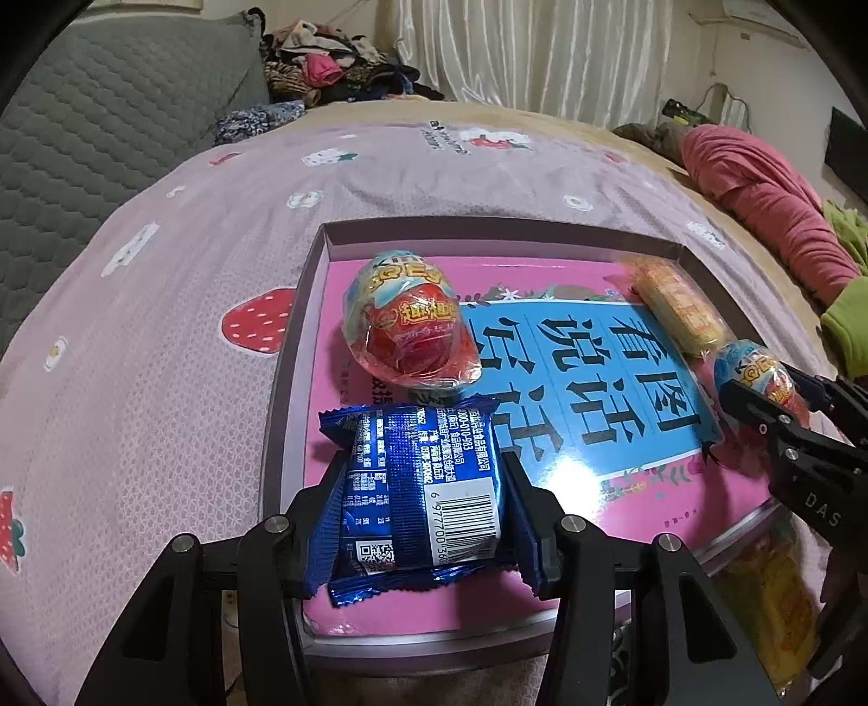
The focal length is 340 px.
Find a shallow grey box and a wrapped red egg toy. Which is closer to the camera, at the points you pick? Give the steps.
Shallow grey box: pixel (488, 231), depth ≈ 21.3 cm
Wrapped red egg toy: pixel (413, 332), depth ≈ 12.5 cm
Compare the depths: 12.5 < 21.3
Closer to the camera: wrapped red egg toy
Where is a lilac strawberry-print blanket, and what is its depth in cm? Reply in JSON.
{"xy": [163, 352], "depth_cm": 15.5}
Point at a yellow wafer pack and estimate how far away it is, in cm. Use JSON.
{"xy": [677, 303], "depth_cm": 17.2}
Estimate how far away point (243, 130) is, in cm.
64.8
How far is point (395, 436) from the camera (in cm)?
10.8
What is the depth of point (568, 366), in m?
0.165
